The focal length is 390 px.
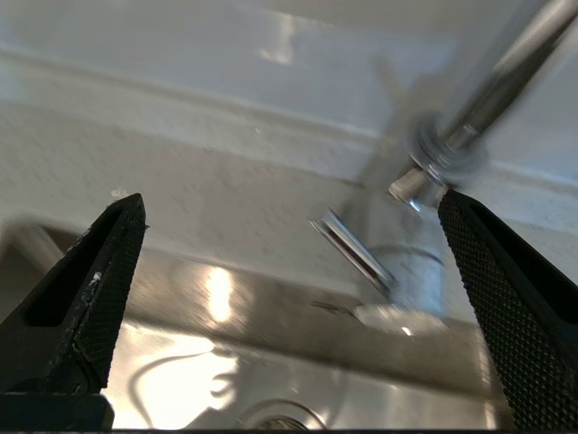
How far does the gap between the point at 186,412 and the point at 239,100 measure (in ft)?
1.09

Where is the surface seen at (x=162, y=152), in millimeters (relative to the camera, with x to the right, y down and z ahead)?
(-87, -44, 265)

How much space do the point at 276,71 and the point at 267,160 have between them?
7.3 centimetres

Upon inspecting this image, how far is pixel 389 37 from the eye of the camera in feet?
0.64

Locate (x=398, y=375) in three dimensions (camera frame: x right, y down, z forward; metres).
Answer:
(0.122, 0.178, 0.447)

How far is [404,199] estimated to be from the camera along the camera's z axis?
0.21 meters

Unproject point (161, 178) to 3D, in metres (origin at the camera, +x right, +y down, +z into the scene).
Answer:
(-0.086, -0.025, 0.257)

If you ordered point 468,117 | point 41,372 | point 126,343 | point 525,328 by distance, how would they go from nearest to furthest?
point 41,372, point 525,328, point 468,117, point 126,343

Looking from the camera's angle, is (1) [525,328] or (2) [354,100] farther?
(2) [354,100]

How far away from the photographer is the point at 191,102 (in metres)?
0.24

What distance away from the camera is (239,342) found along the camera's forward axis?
42.7 centimetres

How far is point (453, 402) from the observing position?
46.8 cm

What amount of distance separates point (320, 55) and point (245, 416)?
369 millimetres

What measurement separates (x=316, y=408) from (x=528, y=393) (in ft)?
1.29

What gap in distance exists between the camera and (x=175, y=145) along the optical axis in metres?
0.27

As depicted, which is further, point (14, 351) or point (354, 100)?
point (354, 100)

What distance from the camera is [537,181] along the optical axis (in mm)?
278

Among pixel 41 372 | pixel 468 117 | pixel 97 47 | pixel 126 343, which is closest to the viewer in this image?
pixel 41 372

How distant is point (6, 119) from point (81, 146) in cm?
5.2

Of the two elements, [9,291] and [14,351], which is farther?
[9,291]

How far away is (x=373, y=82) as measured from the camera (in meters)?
0.22

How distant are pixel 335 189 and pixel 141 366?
291 mm

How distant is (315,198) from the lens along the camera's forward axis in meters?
0.28
